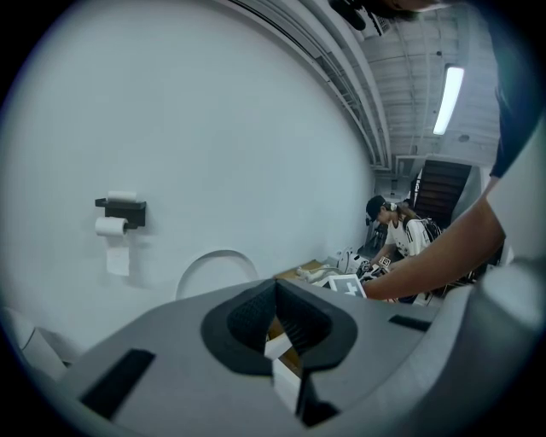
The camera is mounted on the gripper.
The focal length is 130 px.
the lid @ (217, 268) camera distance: 42.5 cm.
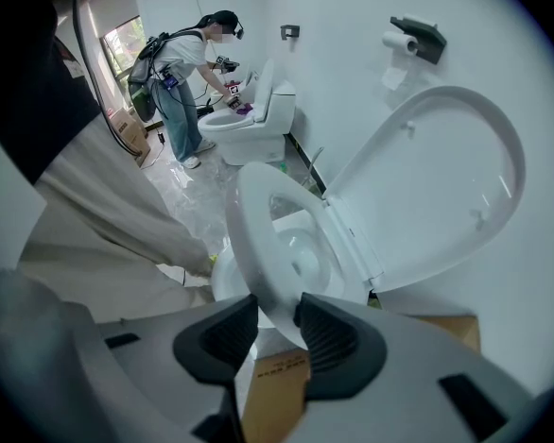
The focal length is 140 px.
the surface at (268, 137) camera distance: 106.9 cm.
